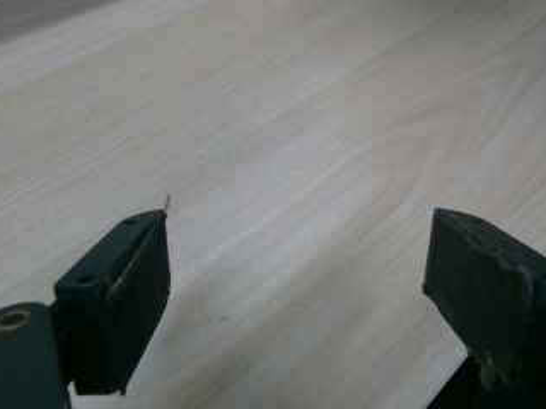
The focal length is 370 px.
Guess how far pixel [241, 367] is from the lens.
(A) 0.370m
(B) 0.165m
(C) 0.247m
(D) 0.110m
D
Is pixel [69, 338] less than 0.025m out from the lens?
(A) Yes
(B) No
B
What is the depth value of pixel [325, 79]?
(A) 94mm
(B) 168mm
B
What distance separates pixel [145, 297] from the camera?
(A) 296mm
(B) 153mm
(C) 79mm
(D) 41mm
C
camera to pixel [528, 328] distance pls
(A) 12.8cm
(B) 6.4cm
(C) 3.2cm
B
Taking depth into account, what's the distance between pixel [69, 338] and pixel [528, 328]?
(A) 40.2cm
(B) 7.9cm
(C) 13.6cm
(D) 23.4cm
B
